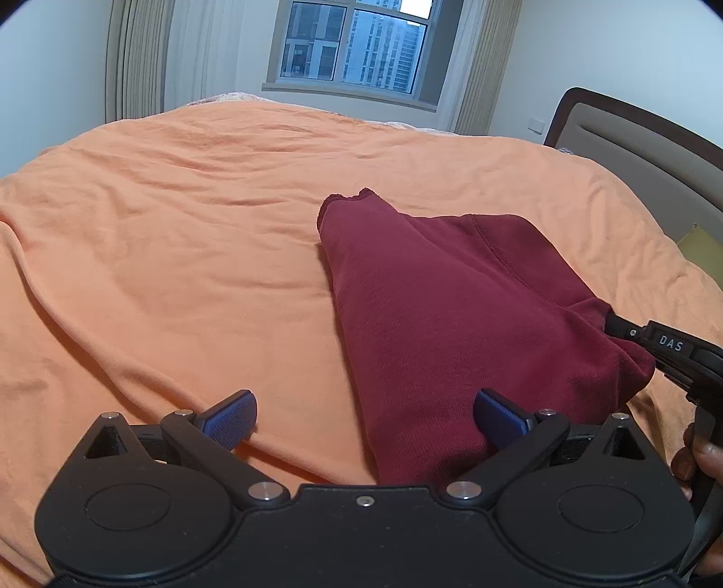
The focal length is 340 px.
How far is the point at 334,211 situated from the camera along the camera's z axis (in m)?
0.286

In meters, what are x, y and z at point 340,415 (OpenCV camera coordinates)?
(-0.014, 0.054, 0.169)

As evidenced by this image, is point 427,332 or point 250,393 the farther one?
point 427,332

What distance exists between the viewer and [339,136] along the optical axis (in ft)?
2.033

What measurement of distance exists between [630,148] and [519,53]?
1.632 m

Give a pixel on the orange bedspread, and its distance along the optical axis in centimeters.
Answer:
[181,253], 25.0 centimeters

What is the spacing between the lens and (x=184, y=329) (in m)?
0.189

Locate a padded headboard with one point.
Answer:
(642, 154)

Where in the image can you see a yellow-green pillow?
(701, 240)

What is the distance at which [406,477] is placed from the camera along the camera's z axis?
0.124m

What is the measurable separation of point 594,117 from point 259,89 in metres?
2.424

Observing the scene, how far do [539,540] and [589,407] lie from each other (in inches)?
5.30

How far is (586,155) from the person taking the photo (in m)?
1.404

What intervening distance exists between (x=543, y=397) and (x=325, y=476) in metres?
0.111

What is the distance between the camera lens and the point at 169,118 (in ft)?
1.684

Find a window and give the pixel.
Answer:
[353, 45]

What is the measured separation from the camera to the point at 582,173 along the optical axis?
721 millimetres

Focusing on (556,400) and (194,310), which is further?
(194,310)

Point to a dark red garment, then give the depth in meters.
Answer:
(452, 308), 0.189 meters

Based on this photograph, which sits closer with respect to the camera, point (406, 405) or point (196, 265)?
point (406, 405)

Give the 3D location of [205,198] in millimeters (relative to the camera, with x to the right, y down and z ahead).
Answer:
(-191, -133, 350)

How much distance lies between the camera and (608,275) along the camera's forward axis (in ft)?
1.363
